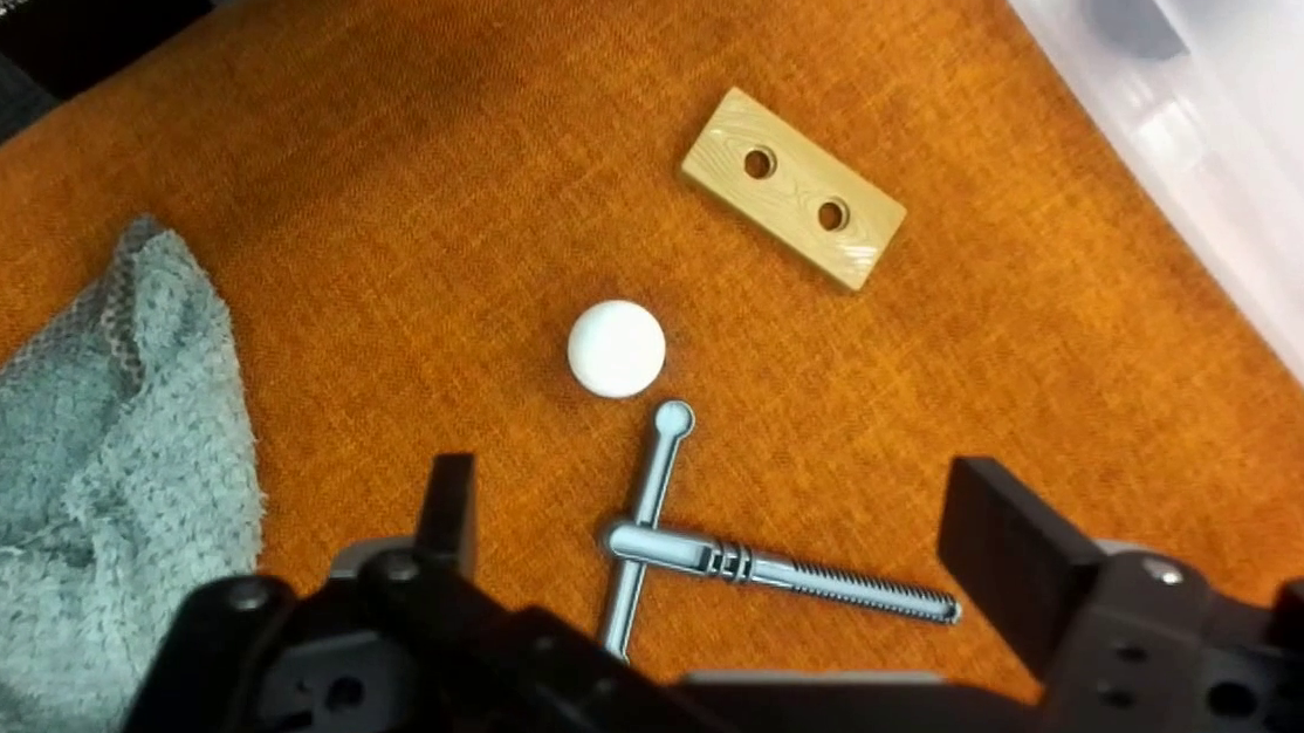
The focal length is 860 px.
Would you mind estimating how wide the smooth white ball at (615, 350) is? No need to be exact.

37 mm

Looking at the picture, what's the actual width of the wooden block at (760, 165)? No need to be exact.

41 mm

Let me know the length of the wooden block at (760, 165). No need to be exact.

88 mm

